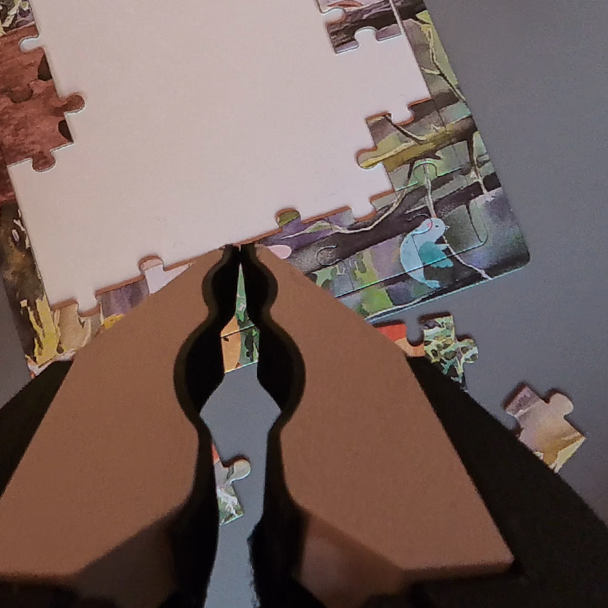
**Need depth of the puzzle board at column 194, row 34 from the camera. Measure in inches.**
It's roughly 9.9 inches from the lens.

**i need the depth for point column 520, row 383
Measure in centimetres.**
Depth: 24.5 centimetres.

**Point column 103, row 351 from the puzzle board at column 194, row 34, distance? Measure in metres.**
Roughly 0.204 metres.

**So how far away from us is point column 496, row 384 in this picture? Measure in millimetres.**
Its depth is about 244 millimetres.

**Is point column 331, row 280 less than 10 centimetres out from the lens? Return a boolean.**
False

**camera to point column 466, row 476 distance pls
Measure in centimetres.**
It's 7.8 centimetres away.

